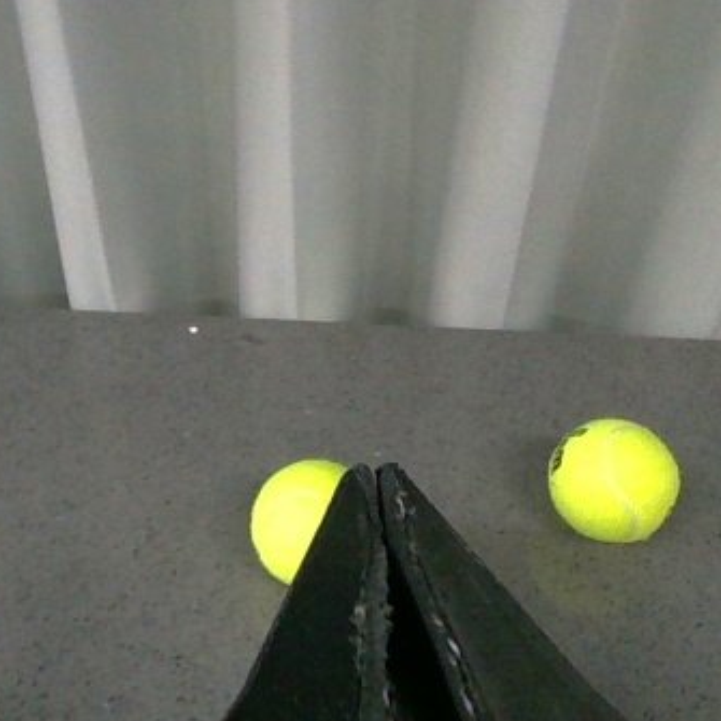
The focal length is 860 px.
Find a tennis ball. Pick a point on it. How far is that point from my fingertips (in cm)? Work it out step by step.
Where the fingertips would meet: pixel (354, 501), depth ~ 10.2 cm
Tennis ball: pixel (612, 470), depth ~ 46.4 cm
Ahead = object depth - fingertip depth = 46.4 - 10.2 = 36.2 cm
Right of the fingertips ~ 17.2 cm
Down from the fingertips ~ 6.0 cm
Distance = sqrt(ahead**2 + right**2 + down**2) = sqrt(36.2**2 + 17.2**2 + 6.0**2) = 40.5 cm
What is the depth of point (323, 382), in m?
0.617
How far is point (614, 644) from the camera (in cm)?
44.1
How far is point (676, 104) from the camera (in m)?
0.575
